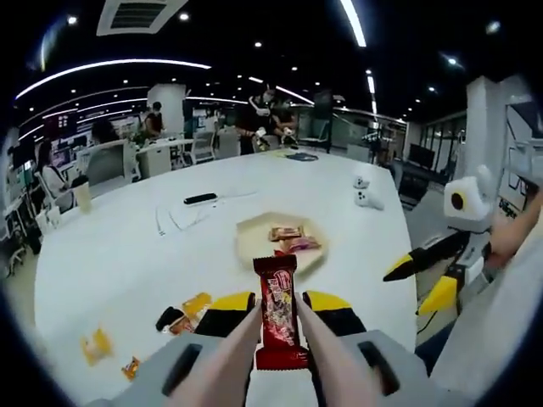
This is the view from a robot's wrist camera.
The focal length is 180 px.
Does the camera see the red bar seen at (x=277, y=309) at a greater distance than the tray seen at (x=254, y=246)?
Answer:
No
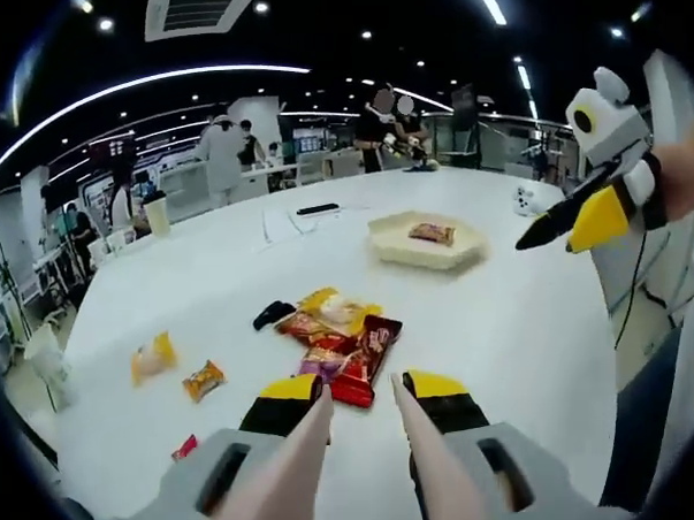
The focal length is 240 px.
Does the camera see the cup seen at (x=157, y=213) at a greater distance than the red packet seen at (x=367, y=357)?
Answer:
Yes
